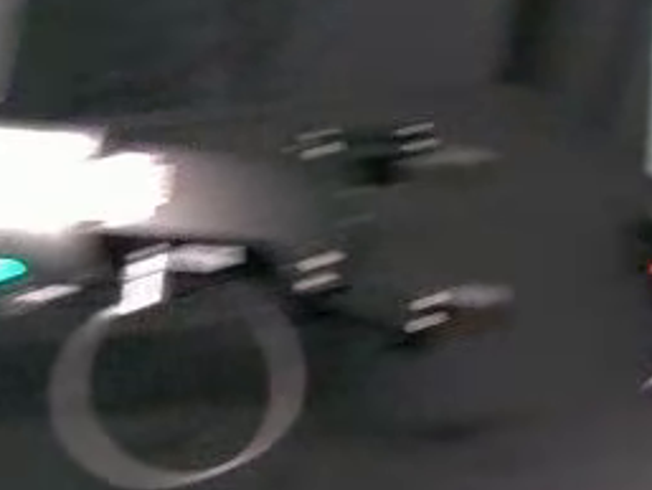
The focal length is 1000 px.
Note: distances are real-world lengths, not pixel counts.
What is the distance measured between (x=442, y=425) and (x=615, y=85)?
27.41 inches

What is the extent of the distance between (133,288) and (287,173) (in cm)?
7.2

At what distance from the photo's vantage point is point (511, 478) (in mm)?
415

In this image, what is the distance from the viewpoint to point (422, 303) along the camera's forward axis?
0.364 m

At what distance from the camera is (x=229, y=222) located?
375mm

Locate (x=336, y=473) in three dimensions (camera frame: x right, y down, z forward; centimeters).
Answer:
(0.4, 9.7, 42.2)

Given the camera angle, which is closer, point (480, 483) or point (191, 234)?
point (191, 234)

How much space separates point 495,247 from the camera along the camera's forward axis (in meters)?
0.598

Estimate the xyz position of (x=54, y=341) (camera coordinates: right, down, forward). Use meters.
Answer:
(-0.129, 0.048, 0.514)

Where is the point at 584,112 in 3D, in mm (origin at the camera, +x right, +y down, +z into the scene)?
(272, -140, 1044)

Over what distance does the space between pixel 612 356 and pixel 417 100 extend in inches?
14.34

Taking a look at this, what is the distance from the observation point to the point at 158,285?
1.229ft

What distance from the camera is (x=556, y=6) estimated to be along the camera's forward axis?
982 mm

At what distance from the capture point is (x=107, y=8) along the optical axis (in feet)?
2.782

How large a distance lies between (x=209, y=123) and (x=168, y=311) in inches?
10.79

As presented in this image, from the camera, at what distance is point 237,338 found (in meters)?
0.512

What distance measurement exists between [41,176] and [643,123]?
848 mm

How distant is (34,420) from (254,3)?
1.662 feet

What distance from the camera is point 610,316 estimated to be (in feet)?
1.728
